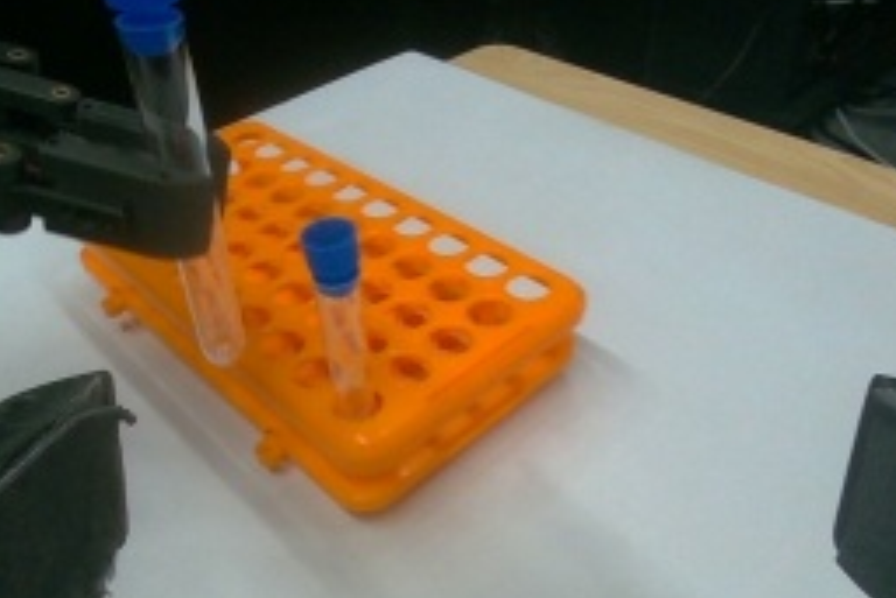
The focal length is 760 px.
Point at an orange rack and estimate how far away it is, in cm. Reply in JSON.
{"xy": [470, 312], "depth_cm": 29.8}
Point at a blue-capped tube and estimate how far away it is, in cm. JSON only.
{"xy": [327, 239], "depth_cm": 21.2}
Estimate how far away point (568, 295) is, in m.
0.30
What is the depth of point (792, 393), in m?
0.31
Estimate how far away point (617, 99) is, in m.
0.56
